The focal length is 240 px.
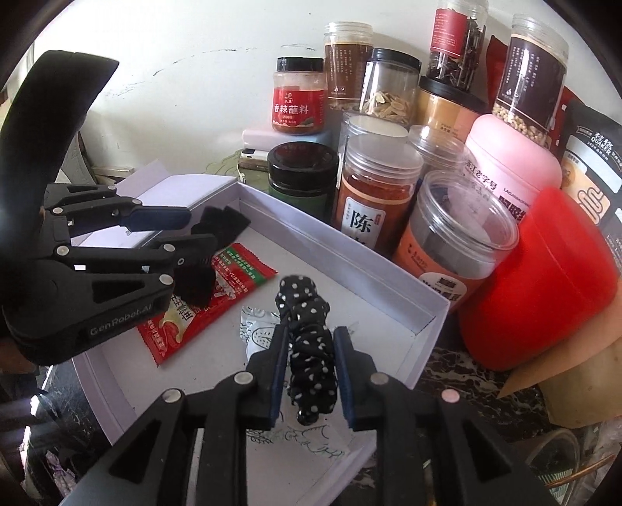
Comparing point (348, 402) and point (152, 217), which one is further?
point (152, 217)

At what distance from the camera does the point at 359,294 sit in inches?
8.34

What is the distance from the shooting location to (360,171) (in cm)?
16.1

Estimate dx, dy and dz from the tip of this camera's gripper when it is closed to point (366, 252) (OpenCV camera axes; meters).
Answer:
(0.042, -0.049, 0.050)

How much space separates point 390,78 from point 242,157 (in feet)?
0.799

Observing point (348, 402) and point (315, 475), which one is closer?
point (348, 402)

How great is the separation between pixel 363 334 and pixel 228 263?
140 mm

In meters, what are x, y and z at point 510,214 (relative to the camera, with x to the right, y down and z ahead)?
(0.163, -0.044, 0.138)

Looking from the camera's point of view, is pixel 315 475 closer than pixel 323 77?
Yes

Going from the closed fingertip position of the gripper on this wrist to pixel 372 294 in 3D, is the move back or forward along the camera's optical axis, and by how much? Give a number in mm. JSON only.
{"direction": "forward", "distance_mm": 72}

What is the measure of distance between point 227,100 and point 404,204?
1.198ft

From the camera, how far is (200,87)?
31.5 cm

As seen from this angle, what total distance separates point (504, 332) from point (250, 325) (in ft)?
0.652

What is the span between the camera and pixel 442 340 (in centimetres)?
19.4

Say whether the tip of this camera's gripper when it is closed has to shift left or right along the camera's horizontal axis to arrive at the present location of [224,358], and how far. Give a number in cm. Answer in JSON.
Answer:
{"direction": "left", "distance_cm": 6.9}

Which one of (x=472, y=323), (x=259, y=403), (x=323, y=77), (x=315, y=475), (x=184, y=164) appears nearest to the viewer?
(x=259, y=403)

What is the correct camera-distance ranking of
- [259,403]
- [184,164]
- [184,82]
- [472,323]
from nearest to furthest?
[259,403]
[472,323]
[184,82]
[184,164]

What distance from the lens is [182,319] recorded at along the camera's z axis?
0.596ft

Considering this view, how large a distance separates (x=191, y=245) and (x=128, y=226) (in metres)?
0.050

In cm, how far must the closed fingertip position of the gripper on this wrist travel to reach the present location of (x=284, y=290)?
3.7

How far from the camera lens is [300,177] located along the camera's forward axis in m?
0.208

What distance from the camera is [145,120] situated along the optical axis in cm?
40.2

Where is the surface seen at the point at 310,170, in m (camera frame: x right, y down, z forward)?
(0.000, -0.090, 0.205)

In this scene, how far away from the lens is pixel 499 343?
14.7cm

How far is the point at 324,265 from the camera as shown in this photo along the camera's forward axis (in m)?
0.219

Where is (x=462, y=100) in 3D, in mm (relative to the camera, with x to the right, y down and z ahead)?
(160, -175, 163)

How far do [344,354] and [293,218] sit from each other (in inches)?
5.63
